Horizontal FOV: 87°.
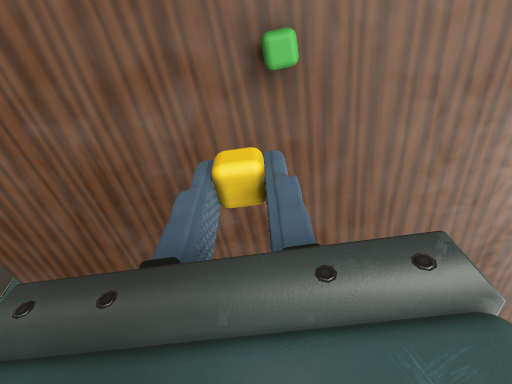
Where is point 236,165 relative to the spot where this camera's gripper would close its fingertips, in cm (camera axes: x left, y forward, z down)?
(0.1, -2.6, -0.1)

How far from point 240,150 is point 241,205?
0.028 metres

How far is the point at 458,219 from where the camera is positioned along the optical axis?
0.324 meters

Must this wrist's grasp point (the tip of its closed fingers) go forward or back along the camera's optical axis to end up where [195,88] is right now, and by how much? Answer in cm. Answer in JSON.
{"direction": "forward", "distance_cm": 8.3}

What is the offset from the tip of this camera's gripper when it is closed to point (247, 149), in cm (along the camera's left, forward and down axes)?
(-0.3, -1.6, -1.0)

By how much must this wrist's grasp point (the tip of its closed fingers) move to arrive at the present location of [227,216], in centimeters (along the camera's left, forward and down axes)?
(2.5, 16.1, 4.0)

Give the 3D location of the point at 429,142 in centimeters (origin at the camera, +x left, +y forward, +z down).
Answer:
(-17.2, 26.8, -4.9)

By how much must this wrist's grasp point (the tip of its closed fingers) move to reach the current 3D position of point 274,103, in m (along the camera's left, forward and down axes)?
(-0.024, 0.091, -0.068)

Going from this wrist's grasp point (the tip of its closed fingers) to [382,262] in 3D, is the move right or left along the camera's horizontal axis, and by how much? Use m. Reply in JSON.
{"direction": "right", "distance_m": 0.035}

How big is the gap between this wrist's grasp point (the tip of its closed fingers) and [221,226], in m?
0.181

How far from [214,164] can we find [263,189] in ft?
0.088

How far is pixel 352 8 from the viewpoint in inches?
8.08

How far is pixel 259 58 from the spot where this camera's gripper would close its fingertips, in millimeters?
122

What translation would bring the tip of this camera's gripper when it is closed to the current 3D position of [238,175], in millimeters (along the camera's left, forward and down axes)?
(0, -26, 4)

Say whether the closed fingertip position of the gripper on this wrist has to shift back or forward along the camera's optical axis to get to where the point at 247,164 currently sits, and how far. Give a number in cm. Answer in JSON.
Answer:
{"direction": "back", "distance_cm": 2.7}

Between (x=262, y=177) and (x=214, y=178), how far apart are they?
0.075 feet

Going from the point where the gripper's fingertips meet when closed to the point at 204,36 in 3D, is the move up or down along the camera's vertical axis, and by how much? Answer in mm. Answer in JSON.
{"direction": "up", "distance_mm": 111}

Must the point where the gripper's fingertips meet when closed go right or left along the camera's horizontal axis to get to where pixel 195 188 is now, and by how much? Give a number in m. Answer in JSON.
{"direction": "left", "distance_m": 0.020}

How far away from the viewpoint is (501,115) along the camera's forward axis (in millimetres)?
254

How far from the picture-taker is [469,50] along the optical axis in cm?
22.3
